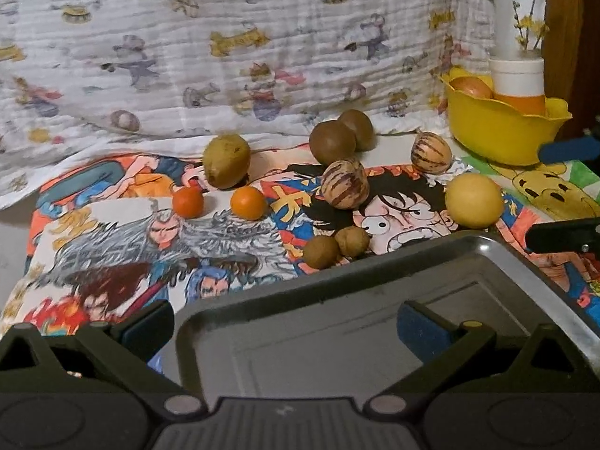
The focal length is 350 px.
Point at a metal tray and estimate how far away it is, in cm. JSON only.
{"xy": [320, 335], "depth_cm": 23.6}
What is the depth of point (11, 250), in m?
0.468
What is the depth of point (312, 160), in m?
0.451
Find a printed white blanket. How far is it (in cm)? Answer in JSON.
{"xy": [76, 28], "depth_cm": 31.5}
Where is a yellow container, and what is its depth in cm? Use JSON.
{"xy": [490, 128], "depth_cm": 39.8}
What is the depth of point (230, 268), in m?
0.285
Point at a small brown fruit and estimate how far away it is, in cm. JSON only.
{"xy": [320, 251], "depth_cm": 28.5}
